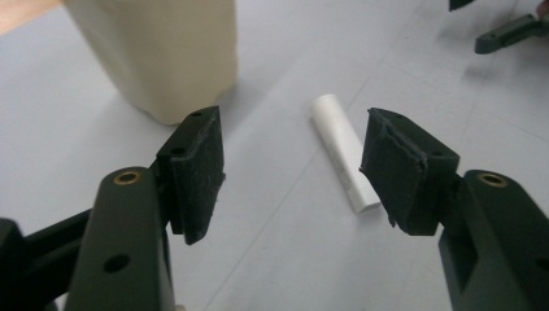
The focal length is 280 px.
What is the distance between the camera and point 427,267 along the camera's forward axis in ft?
0.587

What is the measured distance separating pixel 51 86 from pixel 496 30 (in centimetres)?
38.4

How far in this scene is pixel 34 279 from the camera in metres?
0.063

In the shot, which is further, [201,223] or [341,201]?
[341,201]

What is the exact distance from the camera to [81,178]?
194 mm

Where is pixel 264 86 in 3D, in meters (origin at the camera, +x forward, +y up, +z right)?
(0.247, 0.061, -0.009)

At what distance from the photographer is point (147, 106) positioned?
7.94 inches

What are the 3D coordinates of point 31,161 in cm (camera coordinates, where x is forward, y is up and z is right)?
(19.8, -0.4, -17.2)

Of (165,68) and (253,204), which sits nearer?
(165,68)

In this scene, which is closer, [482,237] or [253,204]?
[482,237]

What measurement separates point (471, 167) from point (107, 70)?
0.927 feet

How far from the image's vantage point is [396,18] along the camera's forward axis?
0.311 meters

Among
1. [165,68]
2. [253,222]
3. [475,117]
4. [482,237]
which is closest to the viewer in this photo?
[482,237]

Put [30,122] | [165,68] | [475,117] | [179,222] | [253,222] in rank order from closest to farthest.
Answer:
[179,222], [165,68], [253,222], [30,122], [475,117]

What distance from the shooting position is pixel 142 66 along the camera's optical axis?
0.526 feet

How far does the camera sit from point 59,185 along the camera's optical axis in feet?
0.625

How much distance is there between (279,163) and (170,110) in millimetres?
86

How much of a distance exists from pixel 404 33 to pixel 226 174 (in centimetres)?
24.6

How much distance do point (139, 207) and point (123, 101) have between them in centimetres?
19.5

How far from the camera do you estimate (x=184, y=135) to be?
9.0 cm

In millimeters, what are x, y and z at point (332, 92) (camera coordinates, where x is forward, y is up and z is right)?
(248, 55, 51)

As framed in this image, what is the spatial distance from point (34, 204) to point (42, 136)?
5.5cm

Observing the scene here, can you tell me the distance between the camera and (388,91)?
0.254 metres
